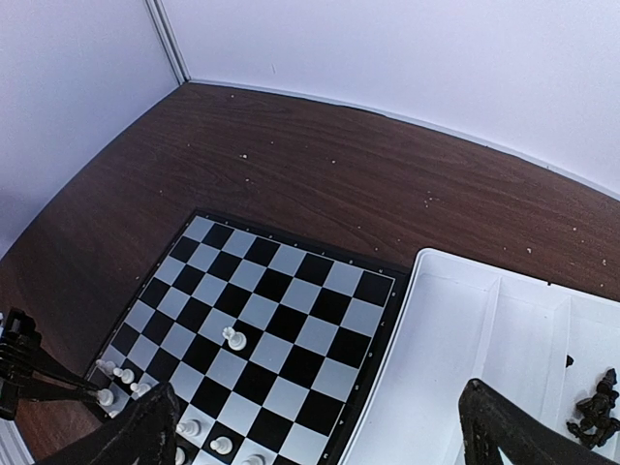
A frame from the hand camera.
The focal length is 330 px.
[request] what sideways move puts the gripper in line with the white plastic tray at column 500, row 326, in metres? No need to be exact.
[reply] Right by 0.18 metres.
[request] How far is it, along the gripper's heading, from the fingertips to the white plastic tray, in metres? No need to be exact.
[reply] 0.15 metres.
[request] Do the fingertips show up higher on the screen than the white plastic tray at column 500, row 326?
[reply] No.
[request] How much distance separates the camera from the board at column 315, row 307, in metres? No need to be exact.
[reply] 0.31 metres.
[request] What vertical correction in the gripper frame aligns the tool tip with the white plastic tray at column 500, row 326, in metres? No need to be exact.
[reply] Down by 0.11 metres.
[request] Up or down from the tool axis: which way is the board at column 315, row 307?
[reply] Down.
